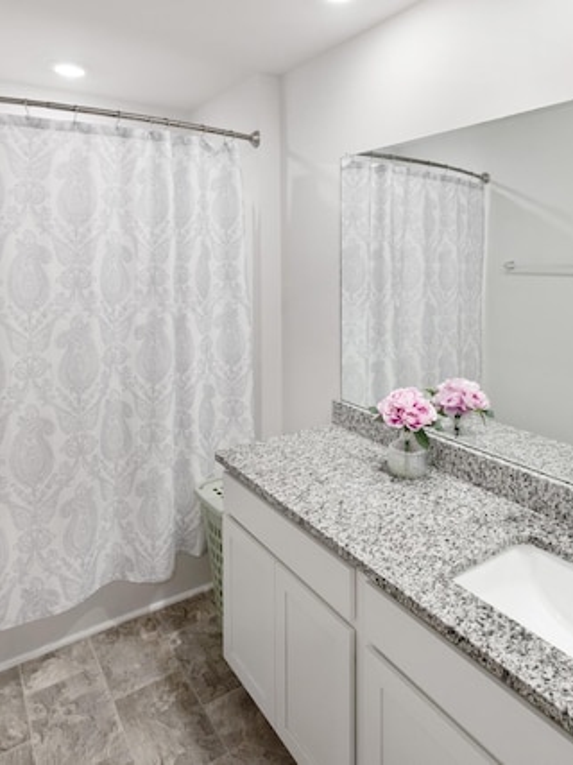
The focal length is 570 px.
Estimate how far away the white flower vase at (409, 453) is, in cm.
177.6
